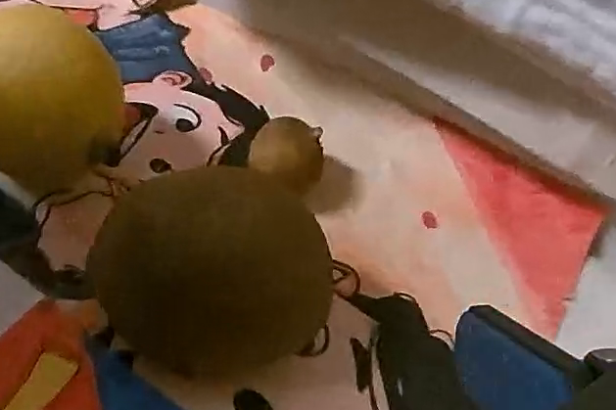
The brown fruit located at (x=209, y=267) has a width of 2.4 inches.
